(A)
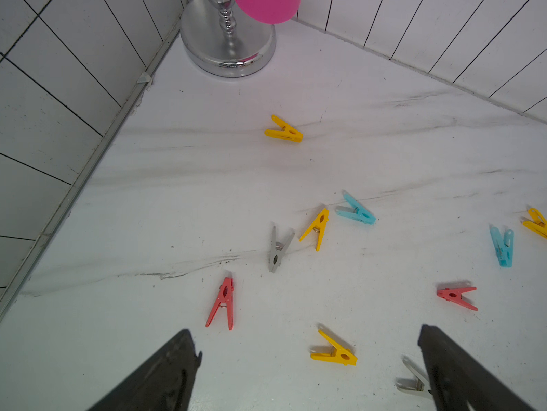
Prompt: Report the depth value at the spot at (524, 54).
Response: 32.3 centimeters

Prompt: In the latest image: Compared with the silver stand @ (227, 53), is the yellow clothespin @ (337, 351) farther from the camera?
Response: nope

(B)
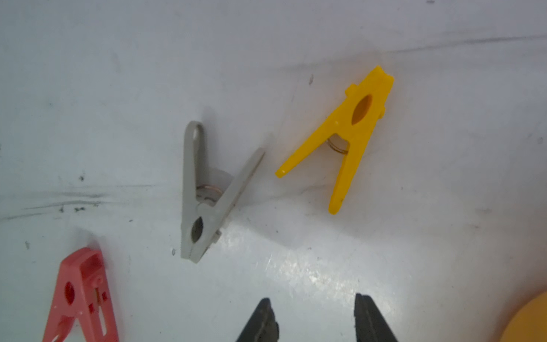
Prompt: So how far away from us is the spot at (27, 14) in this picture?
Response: 11.1 centimeters

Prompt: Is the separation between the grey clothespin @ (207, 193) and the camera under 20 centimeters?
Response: yep

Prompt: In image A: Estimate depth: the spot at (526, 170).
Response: 35.0 centimeters

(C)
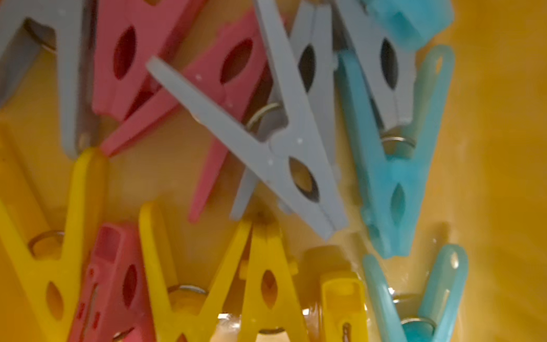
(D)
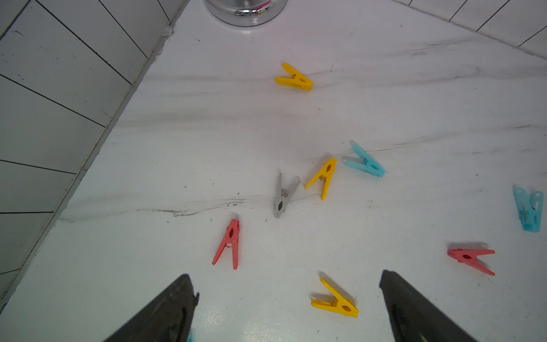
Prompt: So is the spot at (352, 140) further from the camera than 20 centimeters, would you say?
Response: yep

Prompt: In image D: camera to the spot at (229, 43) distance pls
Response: 30.4 centimeters

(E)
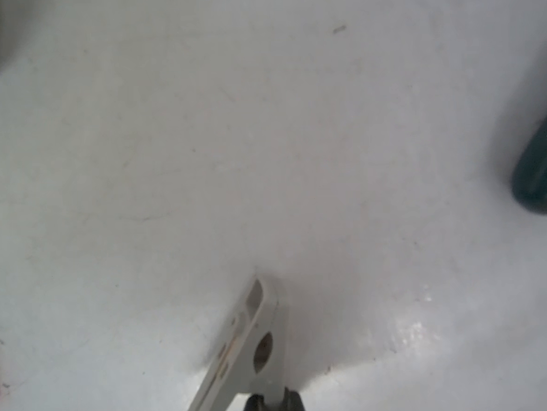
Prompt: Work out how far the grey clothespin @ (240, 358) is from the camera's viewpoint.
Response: 7.9 centimeters

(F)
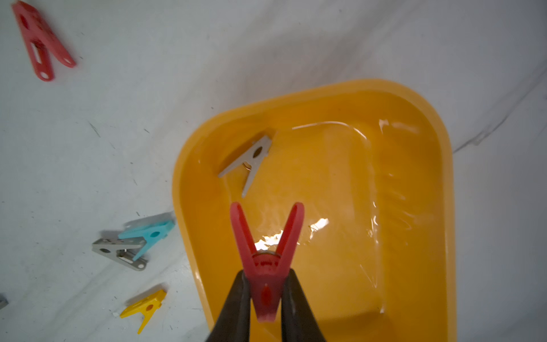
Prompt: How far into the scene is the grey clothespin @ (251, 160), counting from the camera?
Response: 16.8 centimeters

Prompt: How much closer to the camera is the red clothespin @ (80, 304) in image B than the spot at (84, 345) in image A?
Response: 15.5 centimeters

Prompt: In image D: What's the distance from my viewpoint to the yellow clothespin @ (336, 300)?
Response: 23.6 centimeters

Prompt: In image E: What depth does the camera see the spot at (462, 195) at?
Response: 7.6 centimeters

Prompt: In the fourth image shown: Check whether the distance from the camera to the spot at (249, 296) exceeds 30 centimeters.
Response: nope

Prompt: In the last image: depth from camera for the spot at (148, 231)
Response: 19.4 centimeters

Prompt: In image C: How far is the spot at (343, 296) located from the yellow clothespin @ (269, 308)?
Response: 2.2 centimeters

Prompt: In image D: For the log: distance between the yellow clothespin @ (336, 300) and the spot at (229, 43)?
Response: 37.8 centimeters

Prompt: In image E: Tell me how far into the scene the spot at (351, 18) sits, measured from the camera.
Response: 7.2 centimeters

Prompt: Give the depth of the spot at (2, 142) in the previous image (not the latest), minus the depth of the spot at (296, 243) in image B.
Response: -3.0 centimeters

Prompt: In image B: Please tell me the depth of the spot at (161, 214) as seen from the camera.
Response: 12.4 centimeters

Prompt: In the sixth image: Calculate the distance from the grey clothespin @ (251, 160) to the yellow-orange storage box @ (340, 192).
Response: 8.6 centimeters

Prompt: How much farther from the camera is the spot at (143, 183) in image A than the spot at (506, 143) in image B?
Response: 23.8 centimeters

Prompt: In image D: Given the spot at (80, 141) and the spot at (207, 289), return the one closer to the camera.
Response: the spot at (207, 289)

